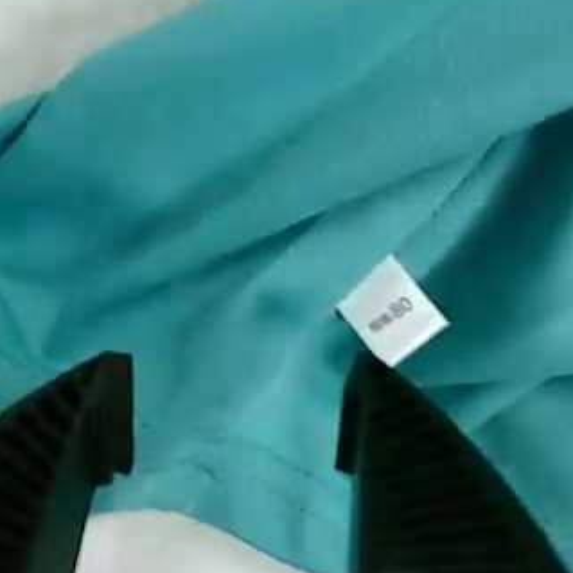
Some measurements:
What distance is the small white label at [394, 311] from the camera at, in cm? 16.6 centimetres
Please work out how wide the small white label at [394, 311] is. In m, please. 0.015 metres
